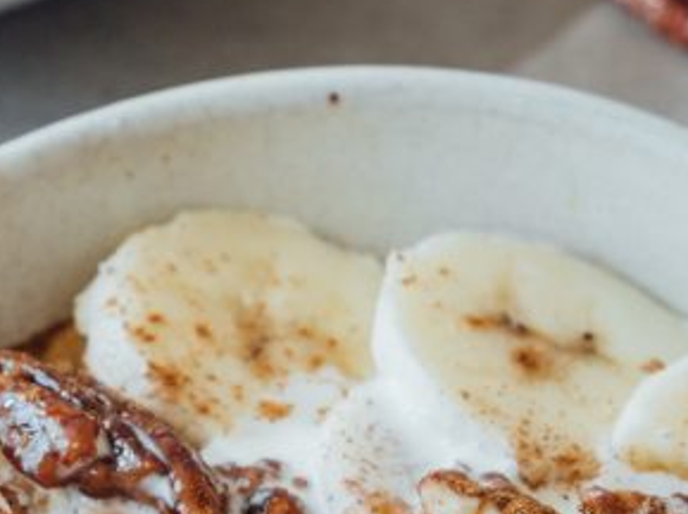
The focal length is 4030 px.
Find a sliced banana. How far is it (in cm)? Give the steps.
Position in the image: (515, 348)
Edges: (374, 320), (677, 358)
Size in the image = √((677 - 374)² + (358 - 320)²) = 305 px
Real size ≈ 3.3 cm
Distance = focal length × real size / size in the image = 4030 × 3.3 / 305 = 43.6 cm
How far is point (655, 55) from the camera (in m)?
0.53
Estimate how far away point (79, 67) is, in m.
0.53
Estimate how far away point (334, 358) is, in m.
0.44
